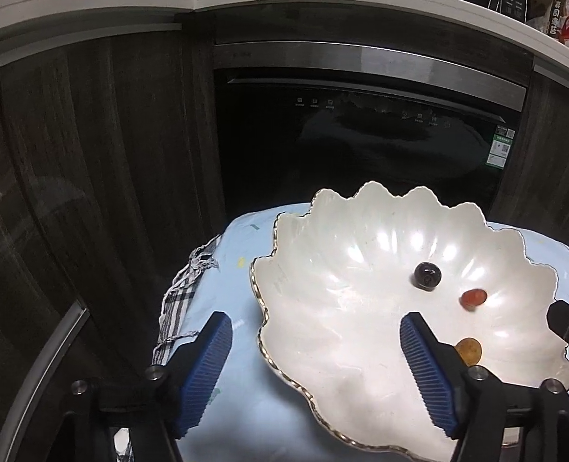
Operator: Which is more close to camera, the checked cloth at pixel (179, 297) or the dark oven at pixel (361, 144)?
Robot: The closer one is the checked cloth.
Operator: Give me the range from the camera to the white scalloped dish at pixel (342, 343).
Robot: Approximately 21.4 centimeters.
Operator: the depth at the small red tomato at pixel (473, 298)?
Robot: The camera is 22.8 centimeters from the small red tomato at pixel (473, 298).
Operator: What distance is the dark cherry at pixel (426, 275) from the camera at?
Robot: Roughly 24.8 centimeters.
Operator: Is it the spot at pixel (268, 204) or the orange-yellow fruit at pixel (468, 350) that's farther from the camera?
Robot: I'd go with the spot at pixel (268, 204).
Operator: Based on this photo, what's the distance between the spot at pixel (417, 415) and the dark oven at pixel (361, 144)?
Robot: Roughly 45.2 centimeters.
